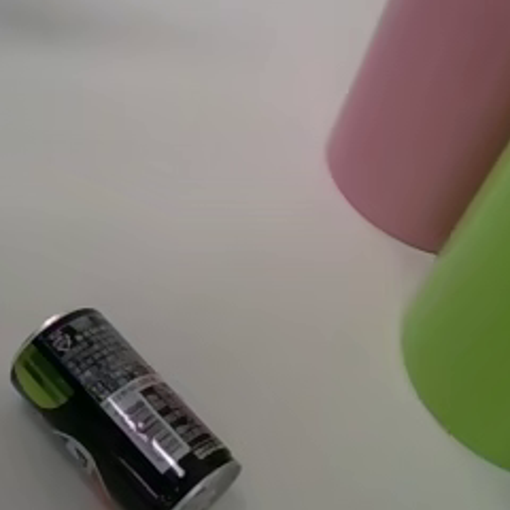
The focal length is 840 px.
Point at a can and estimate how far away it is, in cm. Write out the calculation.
Location: (120, 423)
Edges: (77, 459), (166, 382)
Size in the image = sqrt((166 - 77)^2 + (459 - 382)^2) = 118 px
Physical size: about 5.0 cm
Depth = focal length * physical size / size in the image = 840 * 5.0 / 118 = 35.6 cm
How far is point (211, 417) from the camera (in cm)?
42.7
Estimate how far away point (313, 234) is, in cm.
53.6
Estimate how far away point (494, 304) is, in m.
0.417
